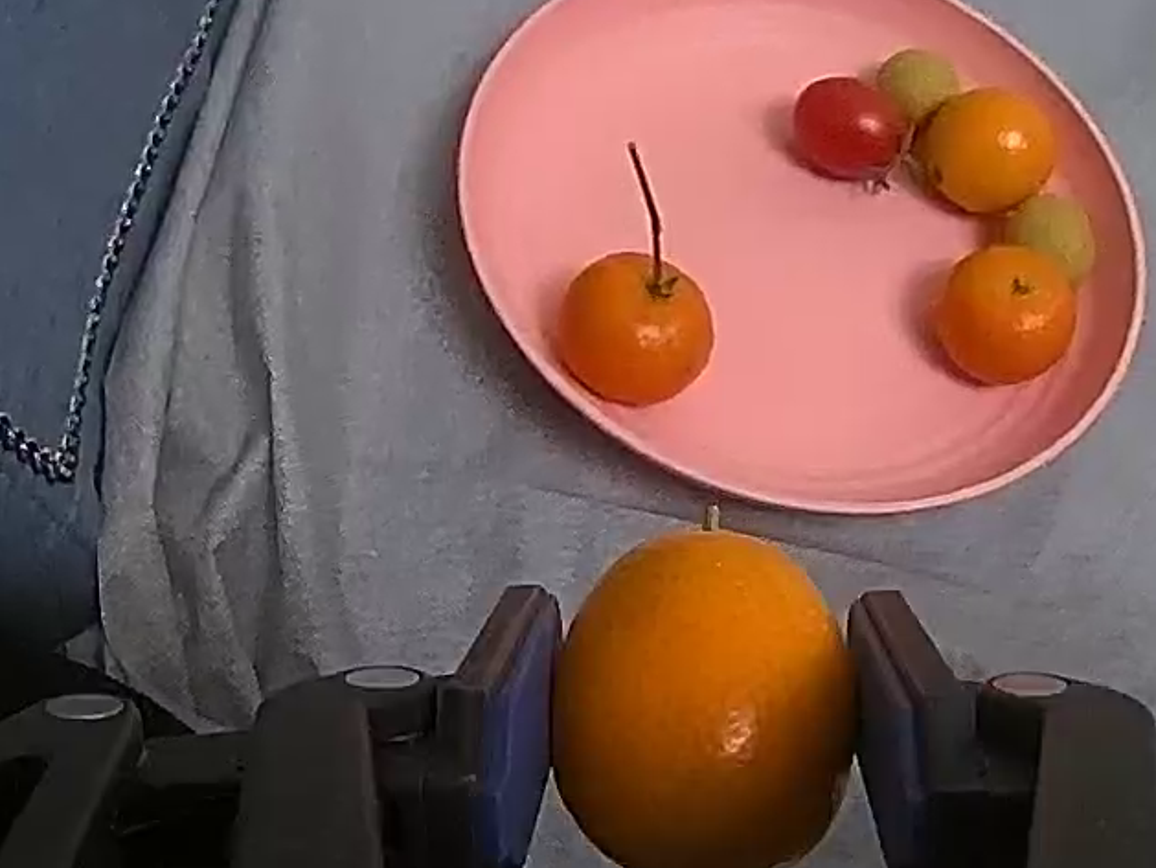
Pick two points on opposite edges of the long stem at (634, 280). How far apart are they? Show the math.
Actual size ≈ 3.3 cm
Opposite edges: (591, 261), (712, 315)
Apparent size = √((712 - 591)² + (315 - 261)²) = 133 px
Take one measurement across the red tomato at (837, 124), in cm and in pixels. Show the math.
Actual size ≈ 3.5 cm
Opposite edges: (795, 103), (900, 156)
Apparent size = √((900 - 795)² + (156 - 103)²) = 118 px
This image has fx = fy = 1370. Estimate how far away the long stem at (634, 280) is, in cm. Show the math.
Distance = focal length × actual size / apparent size = 1370 × 3.3 / 133 = 34.0 cm
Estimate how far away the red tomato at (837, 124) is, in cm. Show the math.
Distance = focal length × actual size / apparent size = 1370 × 3.5 / 118 = 40.6 cm
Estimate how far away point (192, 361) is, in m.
0.325
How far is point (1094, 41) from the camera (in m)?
0.478
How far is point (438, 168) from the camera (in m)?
0.378
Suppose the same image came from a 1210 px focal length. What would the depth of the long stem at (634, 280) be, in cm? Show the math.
Distance = focal length × actual size / apparent size = 1210 × 3.3 / 133 = 30.0 cm
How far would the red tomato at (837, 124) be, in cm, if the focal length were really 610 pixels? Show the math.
Distance = focal length × actual size / apparent size = 610 × 3.5 / 118 = 18.1 cm
